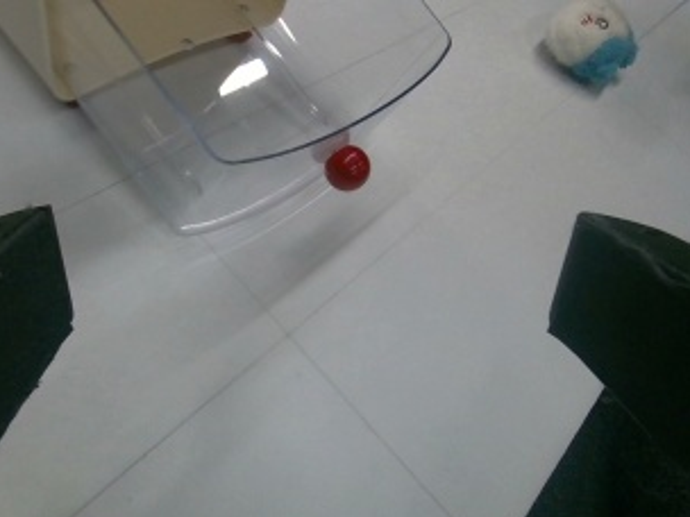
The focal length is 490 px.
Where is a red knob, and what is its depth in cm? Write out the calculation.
Pixel: (348, 164)
Edge pixels: (325, 167), (368, 167)
Apparent size = 368 - 325 = 43 px
Actual size ≈ 1.6 cm
Distance from the camera = focal length * actual size / apparent size = 490 * 1.6 / 43 = 18.2 cm
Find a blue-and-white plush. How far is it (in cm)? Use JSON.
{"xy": [588, 39], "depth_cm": 30.2}
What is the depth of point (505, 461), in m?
0.188
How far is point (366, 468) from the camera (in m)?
0.173
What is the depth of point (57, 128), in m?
0.205
